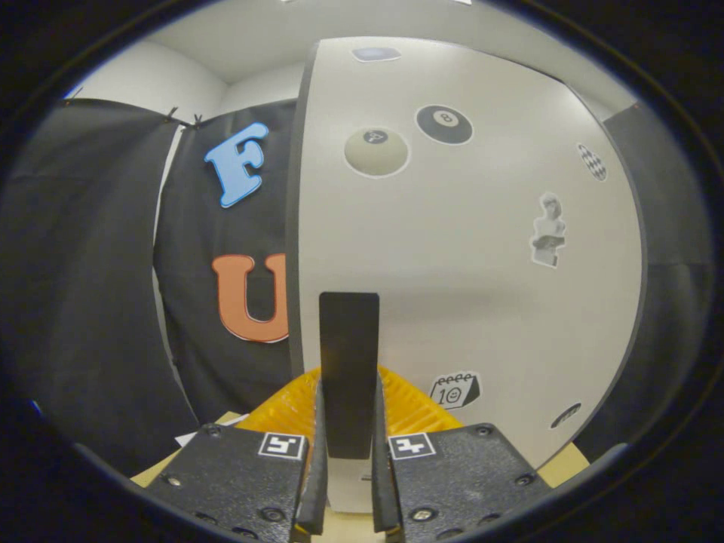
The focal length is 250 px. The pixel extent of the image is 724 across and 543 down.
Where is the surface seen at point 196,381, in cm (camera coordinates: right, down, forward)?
(-65.5, 49.7, 72.7)

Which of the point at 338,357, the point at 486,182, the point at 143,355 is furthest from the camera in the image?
the point at 143,355

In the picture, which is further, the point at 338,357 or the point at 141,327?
the point at 141,327

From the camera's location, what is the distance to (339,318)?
124 millimetres

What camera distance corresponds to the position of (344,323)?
4.87 inches

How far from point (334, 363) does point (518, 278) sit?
145mm

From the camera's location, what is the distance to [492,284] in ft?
0.525

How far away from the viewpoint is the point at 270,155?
0.726 meters

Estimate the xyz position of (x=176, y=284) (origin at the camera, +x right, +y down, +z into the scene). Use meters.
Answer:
(-0.684, 0.048, 0.726)

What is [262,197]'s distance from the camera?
0.726 meters

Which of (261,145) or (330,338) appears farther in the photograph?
(261,145)

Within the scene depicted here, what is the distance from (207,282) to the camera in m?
0.726

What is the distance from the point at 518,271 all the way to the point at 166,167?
1.247 meters

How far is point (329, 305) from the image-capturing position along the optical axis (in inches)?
4.86

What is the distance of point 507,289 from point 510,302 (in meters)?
0.011

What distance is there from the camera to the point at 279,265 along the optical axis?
27.94 inches

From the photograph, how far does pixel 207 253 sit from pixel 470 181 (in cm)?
83.8
